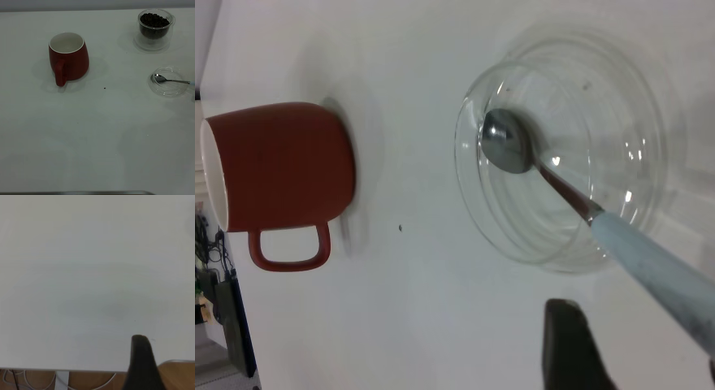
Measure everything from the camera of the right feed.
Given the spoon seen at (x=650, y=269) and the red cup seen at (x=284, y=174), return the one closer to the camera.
the spoon

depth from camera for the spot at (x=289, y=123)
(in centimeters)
34.0 centimeters

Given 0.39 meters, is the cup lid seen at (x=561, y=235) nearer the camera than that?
yes

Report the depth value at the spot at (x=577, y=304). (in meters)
0.201 meters

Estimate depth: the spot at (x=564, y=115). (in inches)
7.4 inches

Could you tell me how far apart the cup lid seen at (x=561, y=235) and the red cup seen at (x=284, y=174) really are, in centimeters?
20.2 centimeters

